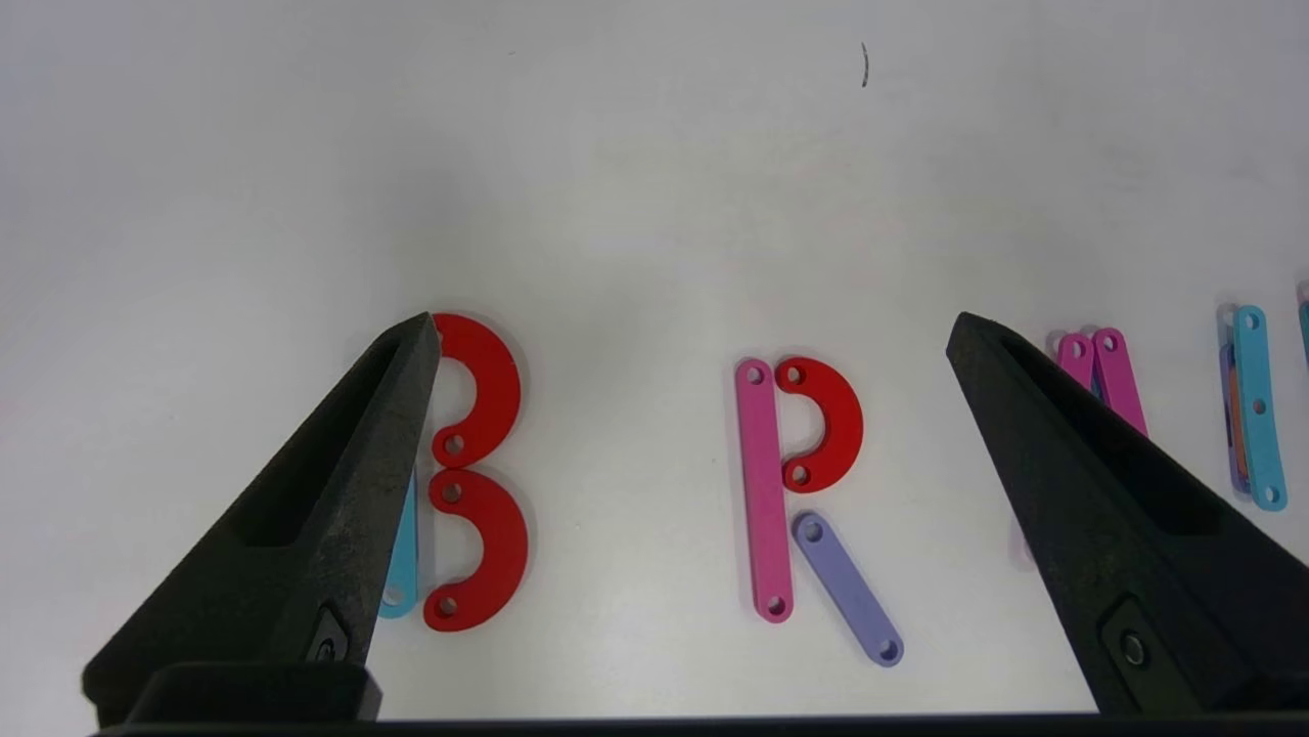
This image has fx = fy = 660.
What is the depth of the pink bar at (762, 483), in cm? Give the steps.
Real size ≈ 13.2 cm
Edge pixels: (752, 358), (775, 622)
Size in the image = sqrt((775 - 752)^2 + (622 - 358)^2) = 265 px
Depth = focal length * real size / size in the image = 660 * 13.2 / 265 = 32.9 cm
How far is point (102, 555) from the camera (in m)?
0.281
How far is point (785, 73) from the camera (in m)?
0.367
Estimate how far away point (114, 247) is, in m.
0.298
